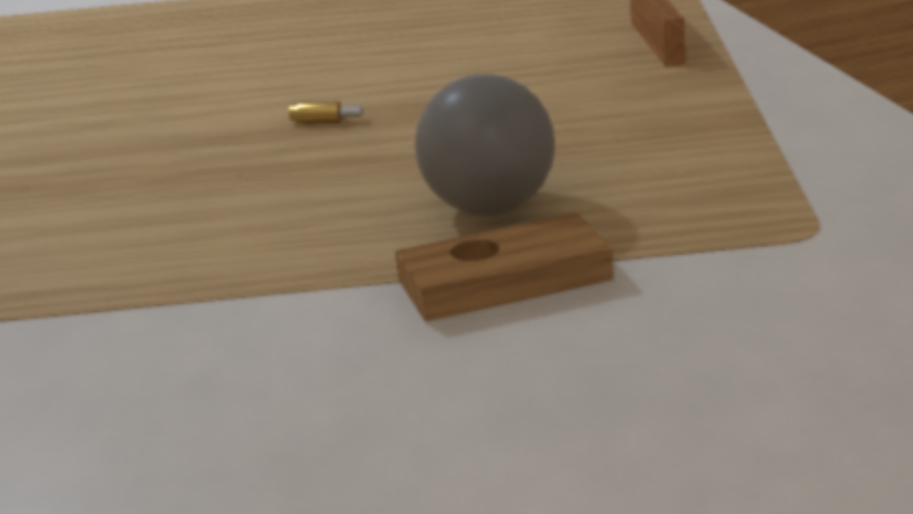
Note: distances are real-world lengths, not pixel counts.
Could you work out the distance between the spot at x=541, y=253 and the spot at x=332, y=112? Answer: 20.5 centimetres
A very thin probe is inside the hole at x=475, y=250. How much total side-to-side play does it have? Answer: 1.9 centimetres
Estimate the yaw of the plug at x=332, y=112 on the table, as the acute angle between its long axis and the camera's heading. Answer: 79°
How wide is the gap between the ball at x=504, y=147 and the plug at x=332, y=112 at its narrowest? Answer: 9.9 centimetres
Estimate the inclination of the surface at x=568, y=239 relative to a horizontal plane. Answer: 0°
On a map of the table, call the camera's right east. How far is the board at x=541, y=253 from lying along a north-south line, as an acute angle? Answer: 76°
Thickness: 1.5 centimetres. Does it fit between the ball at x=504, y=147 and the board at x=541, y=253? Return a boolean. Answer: true
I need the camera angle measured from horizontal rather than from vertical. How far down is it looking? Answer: 26°
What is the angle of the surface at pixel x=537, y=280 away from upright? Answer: 0°
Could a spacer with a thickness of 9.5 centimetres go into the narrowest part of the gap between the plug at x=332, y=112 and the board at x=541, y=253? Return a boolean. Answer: true
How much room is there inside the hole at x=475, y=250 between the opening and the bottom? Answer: 0.8 centimetres
